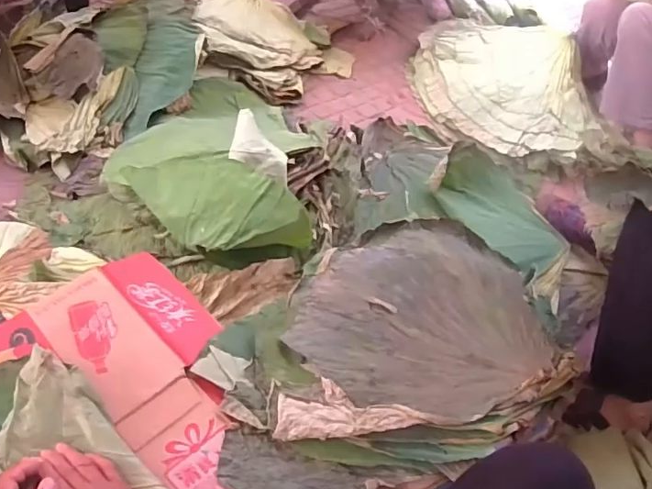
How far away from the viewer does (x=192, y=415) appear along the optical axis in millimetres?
562

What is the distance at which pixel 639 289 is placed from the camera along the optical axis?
682 millimetres

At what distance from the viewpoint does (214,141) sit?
977mm

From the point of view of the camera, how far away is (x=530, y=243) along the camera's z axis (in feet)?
3.377

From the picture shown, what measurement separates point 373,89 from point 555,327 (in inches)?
29.04

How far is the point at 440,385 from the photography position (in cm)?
59.3

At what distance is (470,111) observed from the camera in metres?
1.262

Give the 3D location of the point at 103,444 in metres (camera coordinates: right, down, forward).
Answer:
(-0.220, 0.202, 0.504)

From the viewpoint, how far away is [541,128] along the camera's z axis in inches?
48.19

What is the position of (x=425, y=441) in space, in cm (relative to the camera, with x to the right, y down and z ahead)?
(10.3, 21.0, 56.4)

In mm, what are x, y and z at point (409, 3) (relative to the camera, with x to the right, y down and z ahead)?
(272, -778, 1696)

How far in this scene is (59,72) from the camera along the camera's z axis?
107.6 centimetres

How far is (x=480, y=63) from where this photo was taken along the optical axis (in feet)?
4.297
